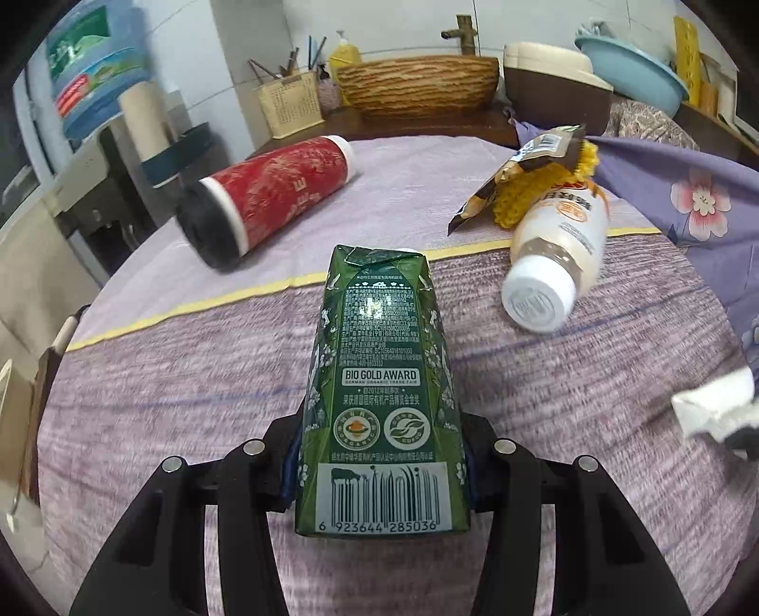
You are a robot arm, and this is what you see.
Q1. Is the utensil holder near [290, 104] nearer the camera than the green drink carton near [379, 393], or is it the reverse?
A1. The green drink carton

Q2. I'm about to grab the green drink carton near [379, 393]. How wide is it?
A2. 4.5 cm

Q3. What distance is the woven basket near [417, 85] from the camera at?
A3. 41.3 cm

